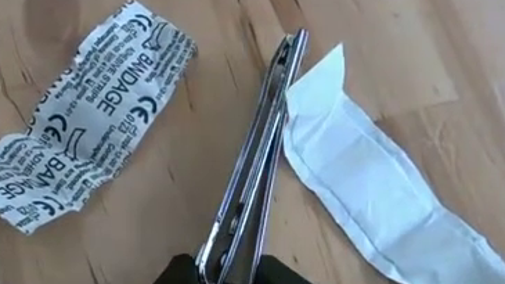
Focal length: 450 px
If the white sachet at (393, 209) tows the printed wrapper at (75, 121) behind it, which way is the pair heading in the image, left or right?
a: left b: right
b
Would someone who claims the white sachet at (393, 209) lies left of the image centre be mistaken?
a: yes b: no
a
